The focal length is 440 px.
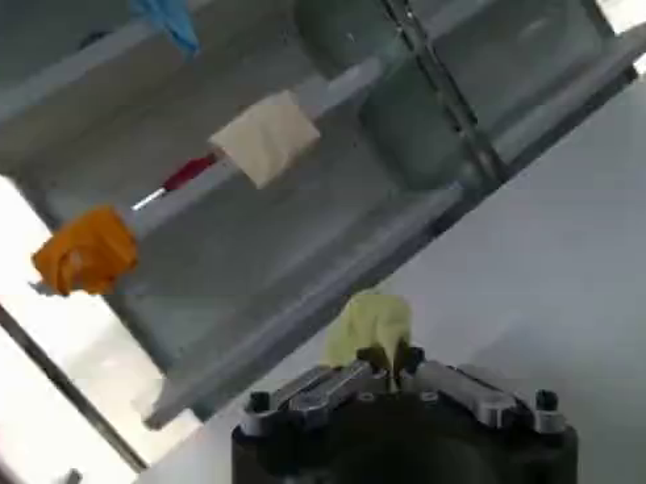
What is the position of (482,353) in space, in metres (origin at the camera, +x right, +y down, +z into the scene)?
(0.111, 0.078, 0.293)

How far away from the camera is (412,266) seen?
0.543m

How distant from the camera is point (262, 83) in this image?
1375 mm

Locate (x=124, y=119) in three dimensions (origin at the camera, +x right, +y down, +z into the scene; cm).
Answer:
(-56.7, -35.4, 130.5)

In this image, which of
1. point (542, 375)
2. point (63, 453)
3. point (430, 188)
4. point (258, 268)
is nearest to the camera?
point (542, 375)

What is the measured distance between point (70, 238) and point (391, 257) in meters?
0.865

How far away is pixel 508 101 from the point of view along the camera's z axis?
1511mm

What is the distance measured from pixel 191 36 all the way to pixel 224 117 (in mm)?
399

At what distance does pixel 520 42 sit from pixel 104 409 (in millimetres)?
1941

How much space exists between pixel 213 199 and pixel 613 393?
1.235 m

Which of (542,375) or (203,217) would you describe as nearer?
(542,375)

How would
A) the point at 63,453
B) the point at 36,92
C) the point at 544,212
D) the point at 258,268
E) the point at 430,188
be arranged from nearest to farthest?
the point at 544,212
the point at 36,92
the point at 430,188
the point at 258,268
the point at 63,453

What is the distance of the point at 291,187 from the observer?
53.97 inches

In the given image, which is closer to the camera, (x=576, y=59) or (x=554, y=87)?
(x=554, y=87)

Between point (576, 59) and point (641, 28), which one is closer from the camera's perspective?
point (641, 28)

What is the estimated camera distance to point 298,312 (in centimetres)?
100.8

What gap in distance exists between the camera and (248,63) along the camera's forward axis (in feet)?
4.473

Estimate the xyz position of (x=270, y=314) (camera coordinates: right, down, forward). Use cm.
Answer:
(-12.8, 18.2, 109.8)

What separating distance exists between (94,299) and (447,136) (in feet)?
4.052

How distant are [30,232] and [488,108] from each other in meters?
1.584

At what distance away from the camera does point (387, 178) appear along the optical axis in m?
1.425

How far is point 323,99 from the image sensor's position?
3.353ft

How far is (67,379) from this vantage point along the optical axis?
33.40 inches
